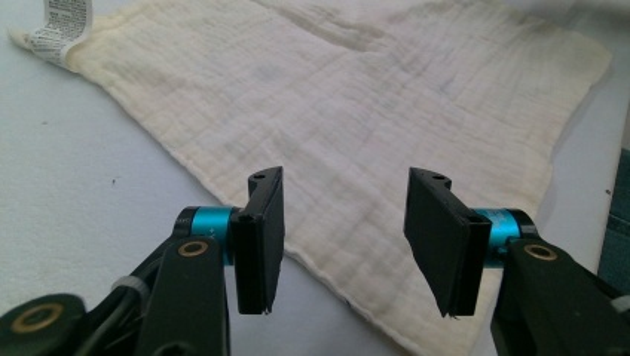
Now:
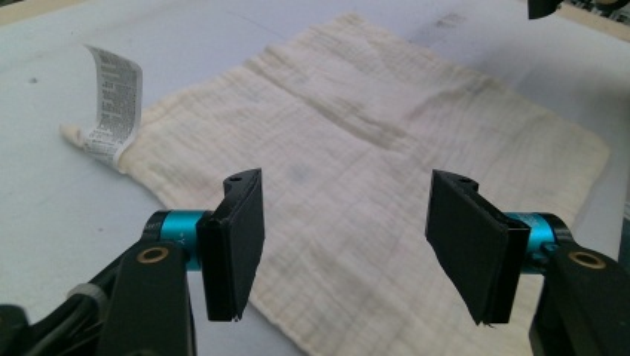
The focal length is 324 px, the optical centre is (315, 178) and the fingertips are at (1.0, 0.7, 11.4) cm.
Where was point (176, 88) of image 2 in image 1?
out of view
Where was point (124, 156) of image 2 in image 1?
[73, 53]
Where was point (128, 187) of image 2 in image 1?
[80, 86]
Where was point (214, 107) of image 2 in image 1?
[179, 16]
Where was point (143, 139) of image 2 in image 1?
[98, 42]
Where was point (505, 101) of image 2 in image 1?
[498, 13]
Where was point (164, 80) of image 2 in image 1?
out of view
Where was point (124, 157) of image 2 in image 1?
[73, 55]
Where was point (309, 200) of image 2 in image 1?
[275, 96]
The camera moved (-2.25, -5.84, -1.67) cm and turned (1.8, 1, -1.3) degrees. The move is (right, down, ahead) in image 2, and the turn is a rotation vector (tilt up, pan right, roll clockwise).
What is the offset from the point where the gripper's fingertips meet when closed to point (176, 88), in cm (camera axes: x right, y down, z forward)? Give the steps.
In image 1: out of view, so can't triangulate
Depth ≈ 26.3 cm
Right of the camera ≈ -11.4 cm
Down from the camera ≈ -7.4 cm
From the fingertips = (right, down, depth) - fingertips = (-11.4, -7.4, 26.3) - (1.0, 0.7, 11.4) = (-12.4, -8.1, 14.9) cm
Between the fingers? no
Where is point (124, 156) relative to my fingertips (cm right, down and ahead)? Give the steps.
In image 1: (73, 53)
Lens distortion: small
Corrected for the turn = (73, 53) rotated by (-1.8, -1, 1.3) degrees = (70, 58)
Parallax in y = 58 - 156 = -98 px
Pixels from centre = 58 - 178 = -120 px
Depth = (focal length · move down - pixels from centre · move ahead) / parallax = (324 · (-5.84) - (-120) · (-1.67)) / (-98) = (-1892.16 - 200.4) / (-98) = -2092.56 / (-98) = 21.4 cm
Right of the camera ≈ -12.8 cm
Down from the camera ≈ -1.4 cm
From the fingertips = (right, down, depth) - fingertips = (-12.8, -1.4, 21.4) - (1.0, 0.7, 11.4) = (-13.8, -2.1, 10.0) cm
Between the fingers? no
